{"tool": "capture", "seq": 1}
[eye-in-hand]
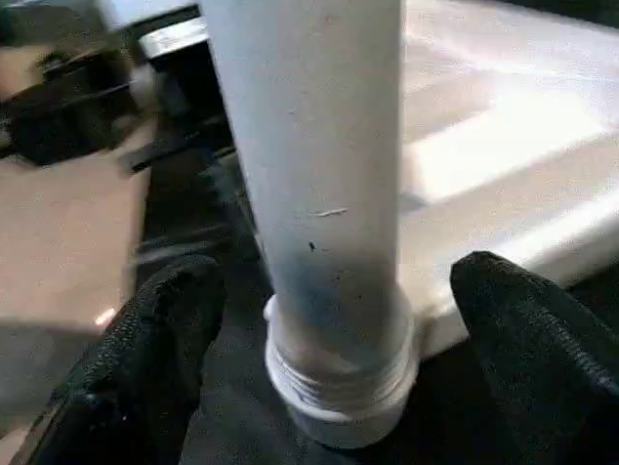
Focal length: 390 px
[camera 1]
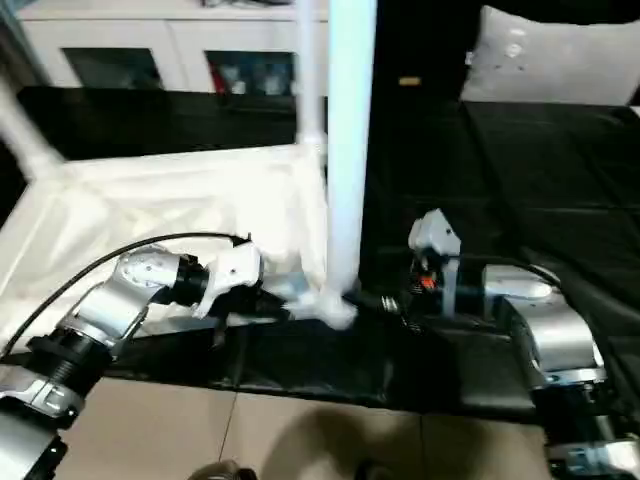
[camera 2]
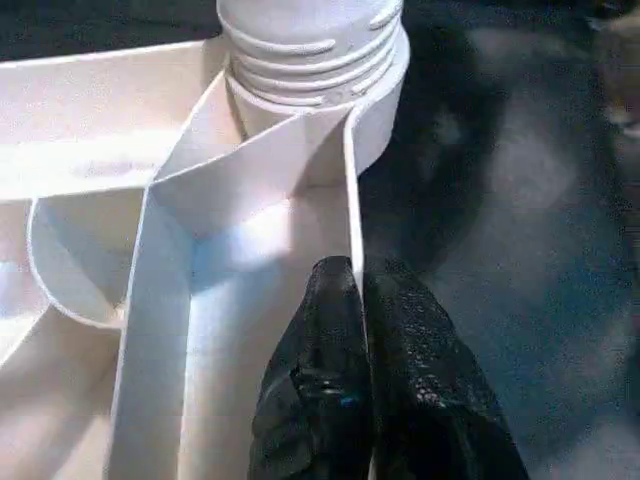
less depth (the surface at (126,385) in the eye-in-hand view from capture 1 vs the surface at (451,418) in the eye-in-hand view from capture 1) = surface at (126,385) in the eye-in-hand view from capture 1
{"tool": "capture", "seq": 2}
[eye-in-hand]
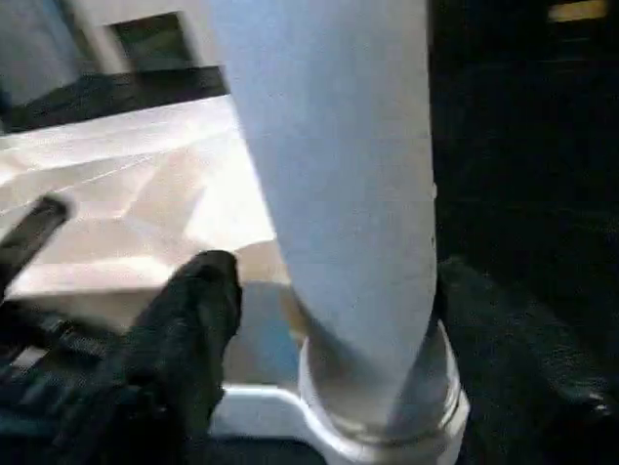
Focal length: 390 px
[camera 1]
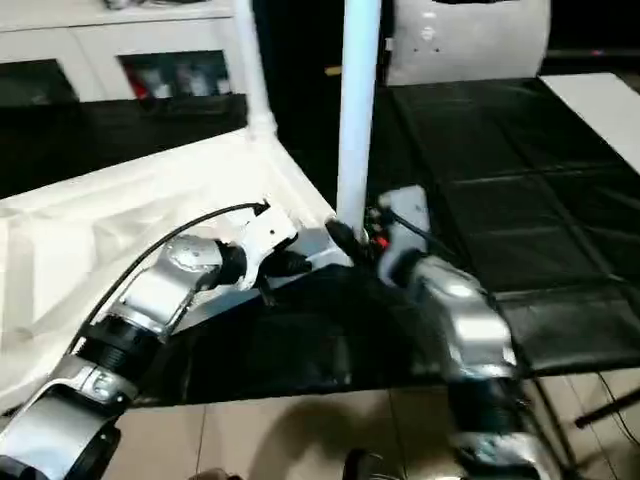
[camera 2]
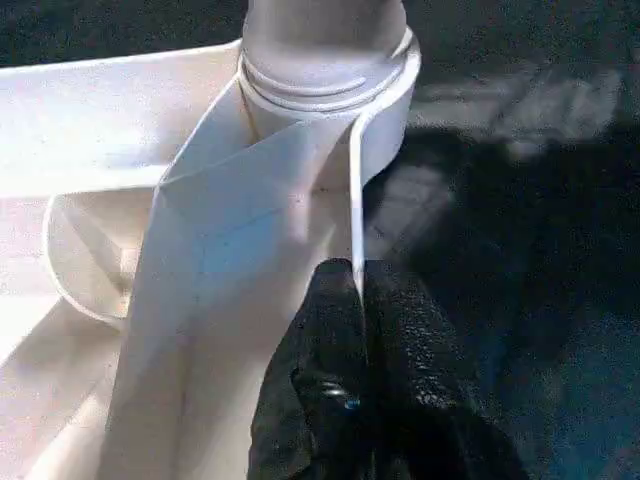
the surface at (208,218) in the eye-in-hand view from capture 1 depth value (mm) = 313
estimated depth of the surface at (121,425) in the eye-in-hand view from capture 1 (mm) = 63
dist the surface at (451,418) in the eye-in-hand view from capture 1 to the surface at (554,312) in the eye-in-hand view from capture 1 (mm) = 135
